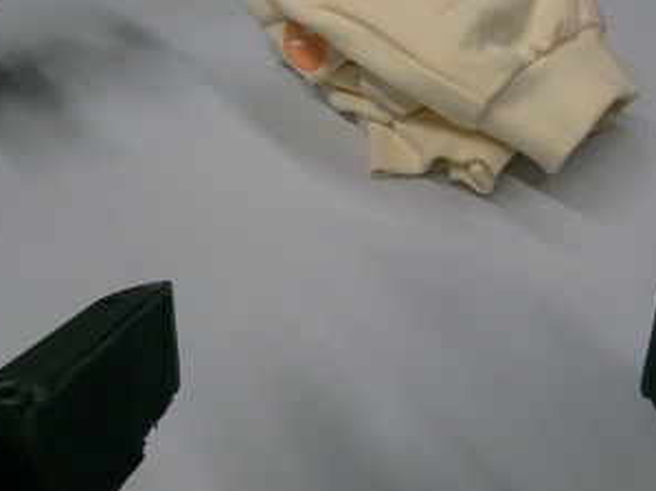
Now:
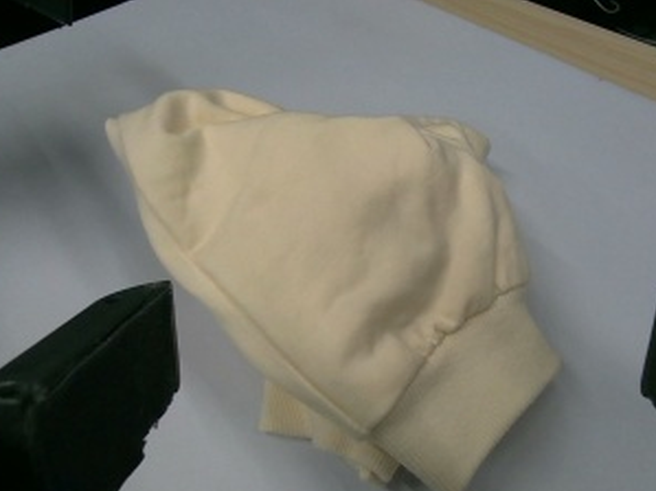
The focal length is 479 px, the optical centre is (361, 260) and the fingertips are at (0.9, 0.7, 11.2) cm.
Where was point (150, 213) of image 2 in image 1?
out of view
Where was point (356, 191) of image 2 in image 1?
out of view
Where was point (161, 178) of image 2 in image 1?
out of view
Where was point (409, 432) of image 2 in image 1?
[518, 112]
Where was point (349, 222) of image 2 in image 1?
out of view
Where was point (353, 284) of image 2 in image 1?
[464, 0]
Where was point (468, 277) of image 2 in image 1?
[556, 7]
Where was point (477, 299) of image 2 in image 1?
[564, 26]
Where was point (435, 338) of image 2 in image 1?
[532, 55]
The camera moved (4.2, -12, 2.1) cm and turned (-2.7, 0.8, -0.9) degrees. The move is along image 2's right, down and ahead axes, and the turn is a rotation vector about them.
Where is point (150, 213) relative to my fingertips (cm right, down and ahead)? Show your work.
In image 1: out of view, so can't triangulate
Depth ≈ 18.2 cm
Right of the camera = (x - centre x) × depth / focal length = (150 - 361) × 18.2 / 479 = -8.0 cm
Down from the camera = (y - centre y) × depth / focal length = (213 - 260) × 18.2 / 479 = -1.8 cm
Offset = (right, down, depth) - fingertips = (-8.0, -1.8, 18.2) - (0.9, 0.7, 11.2) = (-8.9, -2.5, 7.0) cm
Would the fingertips close on that exact spot? no
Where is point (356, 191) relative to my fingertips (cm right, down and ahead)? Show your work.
In image 1: out of view, so can't triangulate
Depth ≈ 17.4 cm
Right of the camera = (x - centre x) × depth / focal length = (356 - 361) × 17.4 / 479 = -0.2 cm
Down from the camera = (y - centre y) × depth / focal length = (191 - 260) × 17.4 / 479 = -2.5 cm
Offset = (right, down, depth) - fingertips = (-0.2, -2.5, 17.4) - (0.9, 0.7, 11.2) = (-1.1, -3.2, 6.2) cm
Would the fingertips close on that exact spot? no
